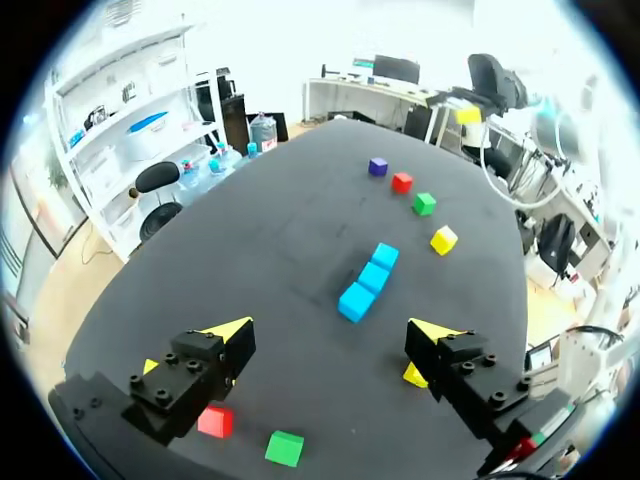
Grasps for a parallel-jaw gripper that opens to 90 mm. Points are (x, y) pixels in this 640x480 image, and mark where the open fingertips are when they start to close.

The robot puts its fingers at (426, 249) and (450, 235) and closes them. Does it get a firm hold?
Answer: Yes

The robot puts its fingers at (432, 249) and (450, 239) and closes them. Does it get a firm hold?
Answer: Yes

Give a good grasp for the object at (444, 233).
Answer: [[433, 229], [452, 259]]

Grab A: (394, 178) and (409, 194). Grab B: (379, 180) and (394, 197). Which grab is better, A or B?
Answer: A

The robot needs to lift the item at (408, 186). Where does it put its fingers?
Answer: [[386, 177], [414, 197]]

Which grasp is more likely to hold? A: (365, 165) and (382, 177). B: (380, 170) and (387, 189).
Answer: A

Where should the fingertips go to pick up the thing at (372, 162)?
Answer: [[362, 172], [393, 170]]

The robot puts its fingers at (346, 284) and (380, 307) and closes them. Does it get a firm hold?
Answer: Yes

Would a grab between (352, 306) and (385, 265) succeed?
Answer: No

